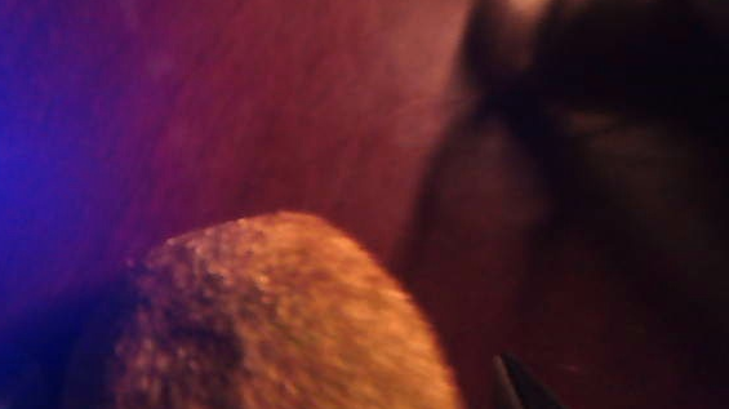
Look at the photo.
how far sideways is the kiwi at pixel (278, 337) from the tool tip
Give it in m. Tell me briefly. About 0.001 m to the right, I think.
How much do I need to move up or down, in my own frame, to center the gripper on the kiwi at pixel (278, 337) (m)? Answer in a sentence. The kiwi at pixel (278, 337) is 0.001 m up.
